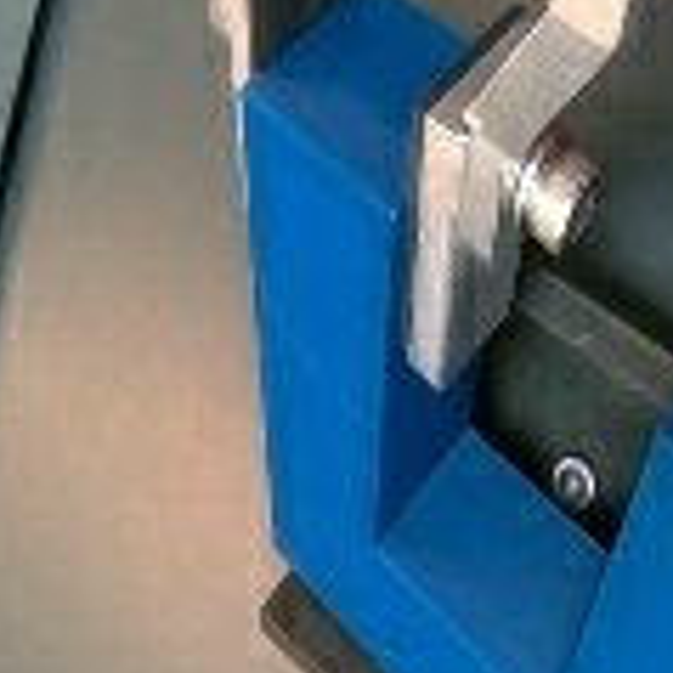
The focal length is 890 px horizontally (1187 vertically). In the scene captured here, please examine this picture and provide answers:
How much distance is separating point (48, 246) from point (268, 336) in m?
0.151

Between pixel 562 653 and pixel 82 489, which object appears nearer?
pixel 562 653

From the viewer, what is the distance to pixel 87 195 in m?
0.276

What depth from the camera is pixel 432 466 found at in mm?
168

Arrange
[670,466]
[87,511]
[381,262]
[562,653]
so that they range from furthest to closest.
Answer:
1. [87,511]
2. [562,653]
3. [381,262]
4. [670,466]

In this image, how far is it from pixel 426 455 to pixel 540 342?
46mm

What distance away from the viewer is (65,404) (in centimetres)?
28.3

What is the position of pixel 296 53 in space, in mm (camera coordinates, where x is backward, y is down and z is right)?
(-138, -32, -6)

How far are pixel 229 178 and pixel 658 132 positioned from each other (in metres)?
0.114

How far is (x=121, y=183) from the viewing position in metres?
0.269

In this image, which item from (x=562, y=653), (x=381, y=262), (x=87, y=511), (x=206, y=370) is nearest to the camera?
(x=381, y=262)

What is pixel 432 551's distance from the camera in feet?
0.555

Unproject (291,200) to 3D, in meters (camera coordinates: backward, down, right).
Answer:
(-0.137, -0.015, -0.007)

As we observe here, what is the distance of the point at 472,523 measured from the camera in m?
0.172

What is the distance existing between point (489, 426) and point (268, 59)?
0.313 ft

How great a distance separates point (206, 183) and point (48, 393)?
81 millimetres

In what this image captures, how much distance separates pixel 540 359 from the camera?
201 millimetres

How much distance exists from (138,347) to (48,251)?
0.044 m

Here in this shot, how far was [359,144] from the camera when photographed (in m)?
0.128

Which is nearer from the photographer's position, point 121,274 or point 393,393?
point 393,393

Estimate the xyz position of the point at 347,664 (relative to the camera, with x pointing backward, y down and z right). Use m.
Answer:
(-0.194, 0.055, 0.003)

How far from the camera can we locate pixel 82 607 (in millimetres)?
281

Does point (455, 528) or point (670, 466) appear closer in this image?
point (670, 466)
